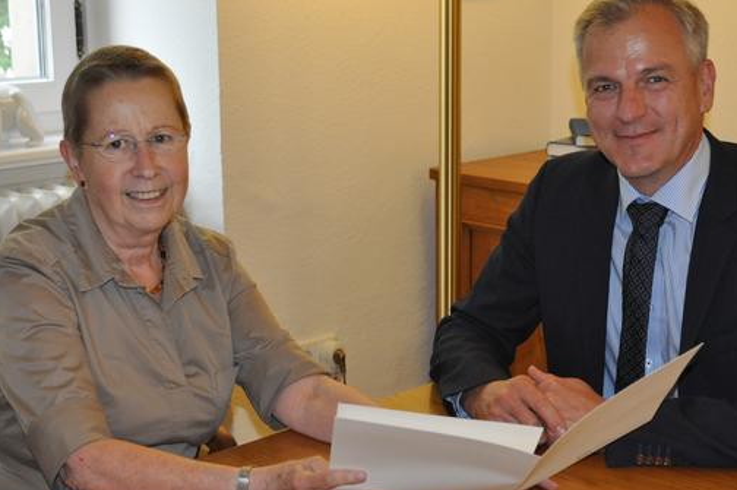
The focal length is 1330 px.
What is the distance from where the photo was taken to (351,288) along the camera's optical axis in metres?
3.64

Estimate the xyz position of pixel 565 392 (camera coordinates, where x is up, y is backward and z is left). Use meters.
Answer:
(-0.21, -1.90, -0.28)

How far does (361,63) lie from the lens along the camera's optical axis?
351cm

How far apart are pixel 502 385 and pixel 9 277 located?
73 centimetres

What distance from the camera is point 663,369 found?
160cm

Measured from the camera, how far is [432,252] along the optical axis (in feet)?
12.6

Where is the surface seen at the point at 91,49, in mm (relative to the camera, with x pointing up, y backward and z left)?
(506, -3478, 714)

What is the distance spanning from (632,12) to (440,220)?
0.65 metres

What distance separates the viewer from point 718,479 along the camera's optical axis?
1.72 m

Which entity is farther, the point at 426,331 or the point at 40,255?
the point at 426,331

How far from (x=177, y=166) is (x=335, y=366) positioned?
160 centimetres

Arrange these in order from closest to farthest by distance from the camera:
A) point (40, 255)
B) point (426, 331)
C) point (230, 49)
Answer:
1. point (40, 255)
2. point (230, 49)
3. point (426, 331)

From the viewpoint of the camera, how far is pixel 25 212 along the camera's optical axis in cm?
315

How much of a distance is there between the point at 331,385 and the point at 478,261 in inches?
66.1

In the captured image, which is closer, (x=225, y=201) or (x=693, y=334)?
(x=693, y=334)

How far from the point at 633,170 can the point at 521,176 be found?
4.84ft

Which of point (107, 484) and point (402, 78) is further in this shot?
point (402, 78)

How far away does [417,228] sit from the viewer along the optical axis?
377cm

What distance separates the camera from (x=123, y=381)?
6.43ft

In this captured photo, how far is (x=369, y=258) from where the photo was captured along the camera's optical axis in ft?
12.0

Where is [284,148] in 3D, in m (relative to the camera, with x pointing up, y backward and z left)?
(0.24, -3.36, 0.21)

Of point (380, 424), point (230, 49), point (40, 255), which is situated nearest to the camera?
point (380, 424)

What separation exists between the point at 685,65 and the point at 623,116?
129mm
